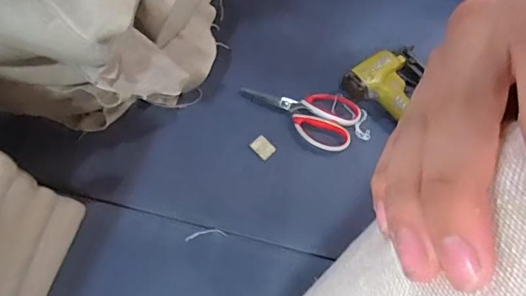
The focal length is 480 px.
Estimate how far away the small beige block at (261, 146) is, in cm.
73.6
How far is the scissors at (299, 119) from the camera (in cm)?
75.3
